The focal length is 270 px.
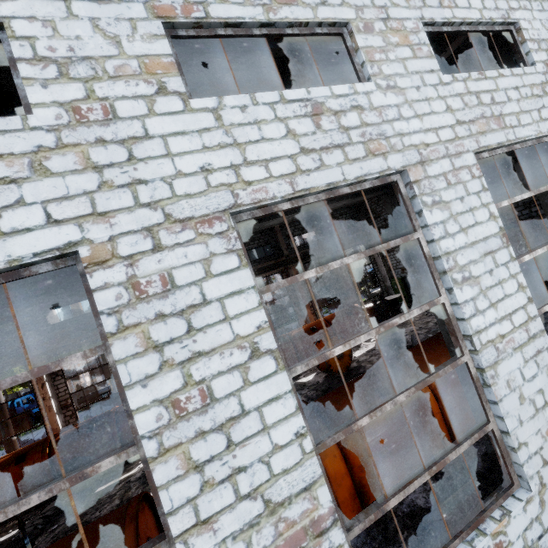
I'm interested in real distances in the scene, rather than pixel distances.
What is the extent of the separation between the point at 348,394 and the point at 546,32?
31.5 feet

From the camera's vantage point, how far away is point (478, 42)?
8.27m

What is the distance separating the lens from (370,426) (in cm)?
660

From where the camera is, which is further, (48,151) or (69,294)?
(69,294)

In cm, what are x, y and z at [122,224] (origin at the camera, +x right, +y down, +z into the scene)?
(-161, -52, 290)

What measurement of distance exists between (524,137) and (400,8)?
3342mm

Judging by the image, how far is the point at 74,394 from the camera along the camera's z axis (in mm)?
33406

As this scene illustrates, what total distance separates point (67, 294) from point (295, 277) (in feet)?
66.5

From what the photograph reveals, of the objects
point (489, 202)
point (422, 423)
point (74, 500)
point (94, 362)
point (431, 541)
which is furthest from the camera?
point (94, 362)

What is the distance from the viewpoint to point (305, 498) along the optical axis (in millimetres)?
3043

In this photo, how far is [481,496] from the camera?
18.6 feet

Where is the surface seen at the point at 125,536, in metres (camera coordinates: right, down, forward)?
(-2.79, 4.92, 5.14)

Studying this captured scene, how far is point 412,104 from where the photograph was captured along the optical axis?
177 inches

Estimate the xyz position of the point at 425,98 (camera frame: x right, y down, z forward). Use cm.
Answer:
(256, -295, 461)

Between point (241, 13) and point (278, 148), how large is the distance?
1995mm

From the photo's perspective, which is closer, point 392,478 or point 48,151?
point 48,151

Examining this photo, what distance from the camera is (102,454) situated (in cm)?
1376

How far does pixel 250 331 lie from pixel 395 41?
17.5ft

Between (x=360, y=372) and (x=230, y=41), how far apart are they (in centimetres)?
1358

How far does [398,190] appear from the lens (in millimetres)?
4379

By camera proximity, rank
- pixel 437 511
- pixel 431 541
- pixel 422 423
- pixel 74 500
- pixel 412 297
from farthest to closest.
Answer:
pixel 412 297
pixel 74 500
pixel 422 423
pixel 437 511
pixel 431 541

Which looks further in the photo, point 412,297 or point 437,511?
point 412,297

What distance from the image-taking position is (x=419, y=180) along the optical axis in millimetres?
4293
